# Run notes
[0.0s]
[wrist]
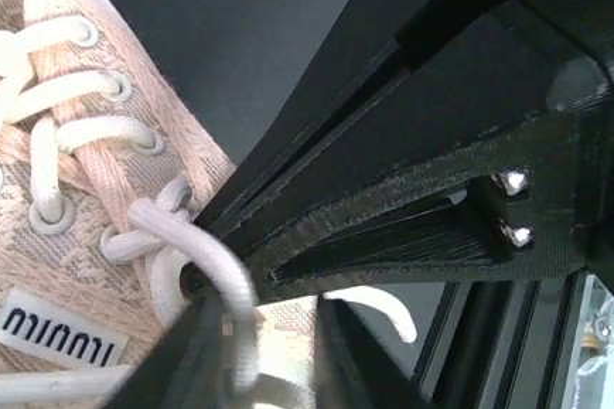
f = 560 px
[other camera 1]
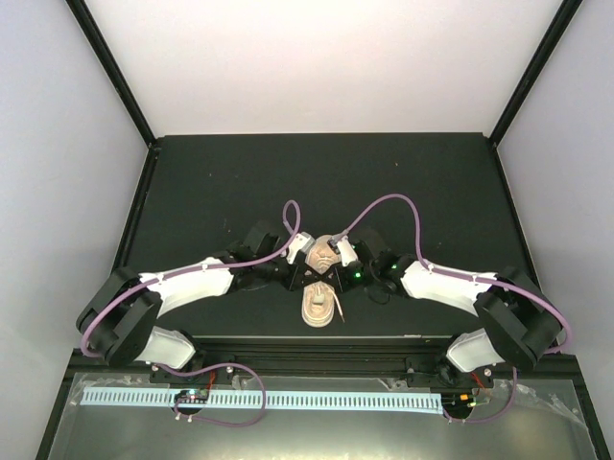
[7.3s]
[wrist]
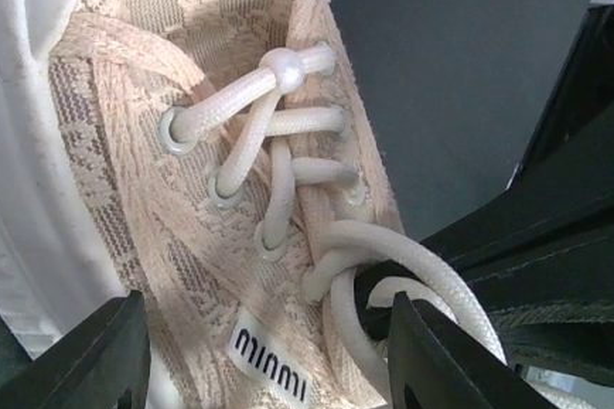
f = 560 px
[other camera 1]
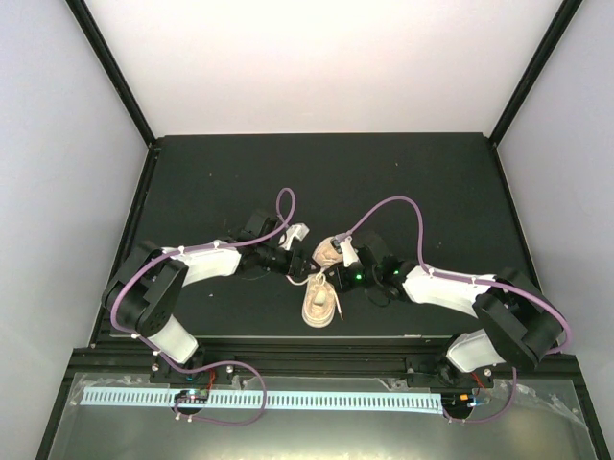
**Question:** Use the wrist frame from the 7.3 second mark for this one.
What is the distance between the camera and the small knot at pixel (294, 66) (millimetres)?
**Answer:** 115

